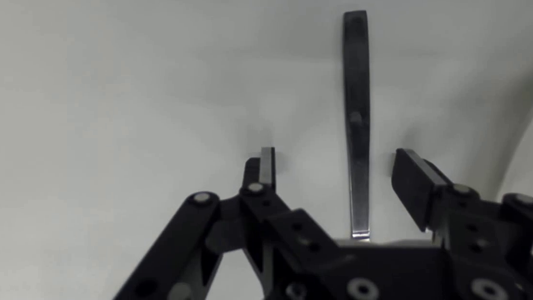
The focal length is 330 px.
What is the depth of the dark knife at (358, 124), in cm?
16.5
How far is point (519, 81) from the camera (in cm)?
14.9
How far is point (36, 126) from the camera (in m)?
0.161
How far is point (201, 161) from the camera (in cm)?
16.4
